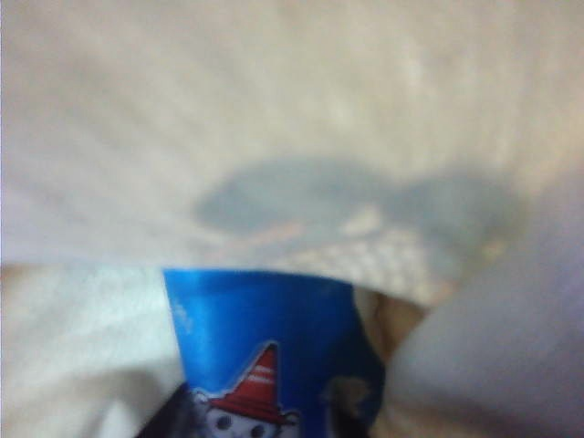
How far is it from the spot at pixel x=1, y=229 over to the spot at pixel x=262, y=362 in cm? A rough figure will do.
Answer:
8 cm
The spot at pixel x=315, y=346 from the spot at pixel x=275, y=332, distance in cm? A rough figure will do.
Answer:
1 cm
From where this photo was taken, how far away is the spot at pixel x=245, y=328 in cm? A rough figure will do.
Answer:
9 cm
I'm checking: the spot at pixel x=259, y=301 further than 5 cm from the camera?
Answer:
yes
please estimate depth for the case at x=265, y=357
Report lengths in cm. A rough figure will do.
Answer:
9 cm
